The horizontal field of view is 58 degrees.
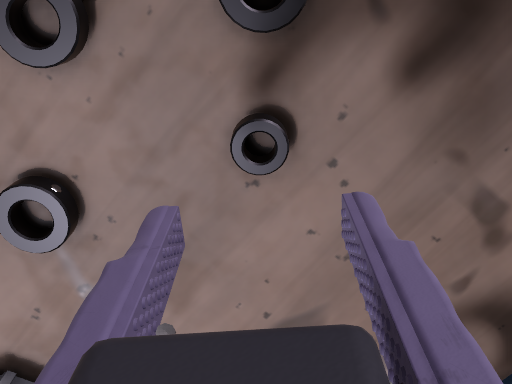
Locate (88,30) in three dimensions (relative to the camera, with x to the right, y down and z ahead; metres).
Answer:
(-0.081, -0.078, 0.226)

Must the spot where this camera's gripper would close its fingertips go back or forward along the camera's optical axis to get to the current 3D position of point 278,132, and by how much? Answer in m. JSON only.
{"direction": "forward", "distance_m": 0.063}

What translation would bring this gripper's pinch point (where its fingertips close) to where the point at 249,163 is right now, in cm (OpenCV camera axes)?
(-0.5, -2.5, 6.9)

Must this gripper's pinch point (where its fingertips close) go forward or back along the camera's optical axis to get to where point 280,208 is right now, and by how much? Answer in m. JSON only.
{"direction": "forward", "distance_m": 0.094}

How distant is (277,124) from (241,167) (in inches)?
1.13

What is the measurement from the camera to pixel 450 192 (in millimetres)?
257

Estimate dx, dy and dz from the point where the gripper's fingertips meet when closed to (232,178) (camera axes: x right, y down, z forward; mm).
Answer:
(-15, -18, 87)

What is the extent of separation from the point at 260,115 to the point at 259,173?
0.097 feet

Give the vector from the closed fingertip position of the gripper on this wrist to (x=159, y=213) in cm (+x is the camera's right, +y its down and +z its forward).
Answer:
(-3.5, -0.3, -1.0)

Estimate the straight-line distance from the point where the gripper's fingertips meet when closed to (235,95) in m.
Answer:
0.093

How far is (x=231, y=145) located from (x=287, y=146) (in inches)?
1.11

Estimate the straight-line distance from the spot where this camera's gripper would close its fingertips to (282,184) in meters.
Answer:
0.090

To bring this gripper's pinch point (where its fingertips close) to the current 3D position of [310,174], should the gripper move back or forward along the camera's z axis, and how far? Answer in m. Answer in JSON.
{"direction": "forward", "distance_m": 0.086}

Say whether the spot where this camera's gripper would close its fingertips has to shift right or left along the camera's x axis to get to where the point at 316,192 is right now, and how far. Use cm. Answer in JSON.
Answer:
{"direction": "right", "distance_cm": 3.2}

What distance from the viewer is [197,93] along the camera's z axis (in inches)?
9.37

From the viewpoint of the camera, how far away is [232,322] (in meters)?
0.292

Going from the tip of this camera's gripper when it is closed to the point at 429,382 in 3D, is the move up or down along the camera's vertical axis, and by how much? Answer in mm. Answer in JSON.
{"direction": "down", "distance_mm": 23}

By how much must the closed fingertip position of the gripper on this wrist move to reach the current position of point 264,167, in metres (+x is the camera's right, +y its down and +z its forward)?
(0.002, -0.023, 0.070)

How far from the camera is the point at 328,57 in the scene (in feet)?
0.756

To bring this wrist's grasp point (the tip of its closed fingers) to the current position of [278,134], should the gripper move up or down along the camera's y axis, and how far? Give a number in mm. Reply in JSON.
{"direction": "up", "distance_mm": 39}
